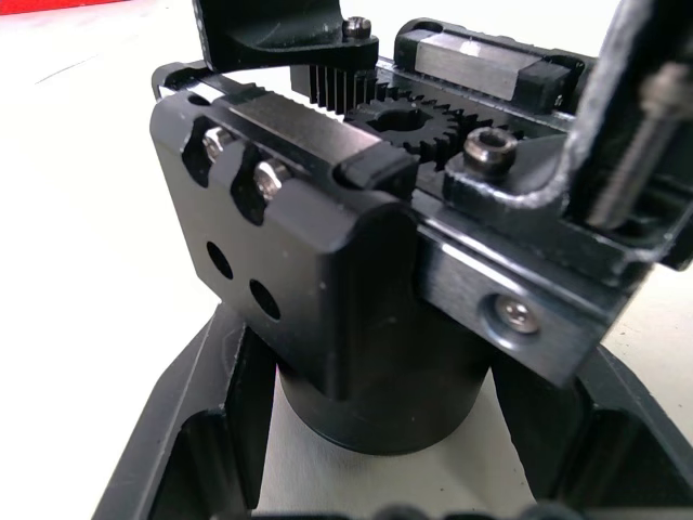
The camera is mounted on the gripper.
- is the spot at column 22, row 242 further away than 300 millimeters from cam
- no
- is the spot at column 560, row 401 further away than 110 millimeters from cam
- no
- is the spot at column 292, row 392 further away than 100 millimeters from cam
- no
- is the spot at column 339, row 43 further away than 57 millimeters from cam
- yes
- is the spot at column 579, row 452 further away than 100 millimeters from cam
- no
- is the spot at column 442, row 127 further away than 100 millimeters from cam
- no
